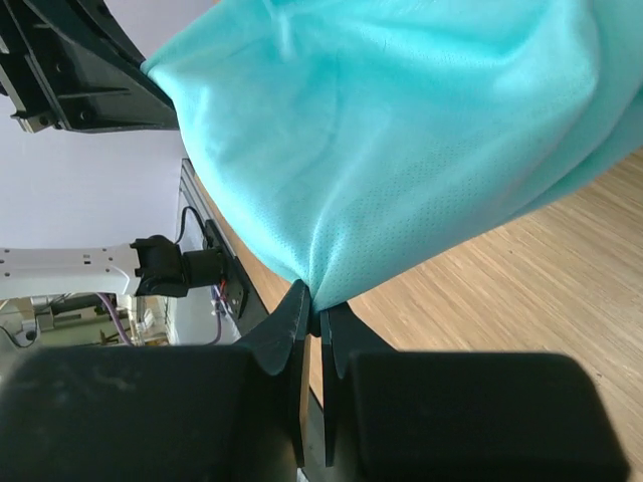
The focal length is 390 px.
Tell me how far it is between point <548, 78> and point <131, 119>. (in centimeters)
About 23.9 centimetres.

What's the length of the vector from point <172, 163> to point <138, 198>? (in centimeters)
roughly 10.9 centimetres

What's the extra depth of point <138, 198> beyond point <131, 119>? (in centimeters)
Point <138, 198> is farther by 60.9 centimetres.

